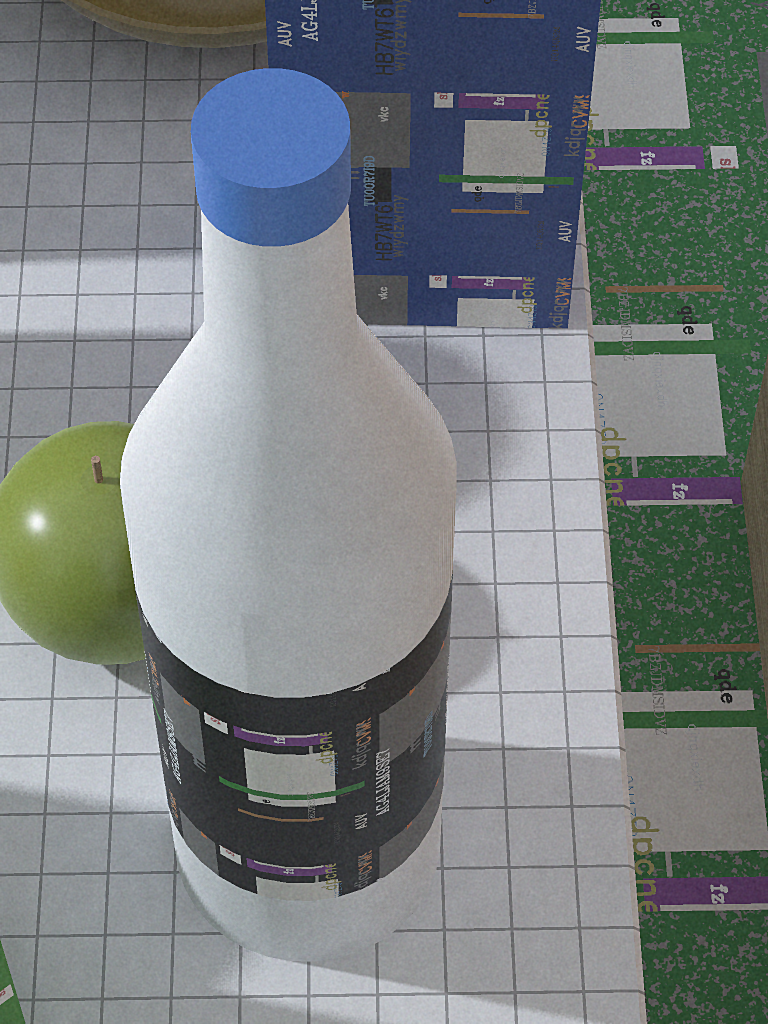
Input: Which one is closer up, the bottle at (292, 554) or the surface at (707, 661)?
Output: The bottle at (292, 554).
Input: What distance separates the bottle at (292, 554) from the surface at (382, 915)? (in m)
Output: ~0.186 meters.
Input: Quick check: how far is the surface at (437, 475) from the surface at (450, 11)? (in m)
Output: ~0.198 meters.
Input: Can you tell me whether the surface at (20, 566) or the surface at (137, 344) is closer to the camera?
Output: The surface at (20, 566).
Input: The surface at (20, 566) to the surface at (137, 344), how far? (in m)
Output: ~0.131 meters.
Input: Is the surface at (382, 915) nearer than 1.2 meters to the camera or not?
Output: Yes.
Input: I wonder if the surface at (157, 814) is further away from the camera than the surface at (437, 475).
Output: Yes.
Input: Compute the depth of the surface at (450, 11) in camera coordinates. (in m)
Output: ~0.712 meters.
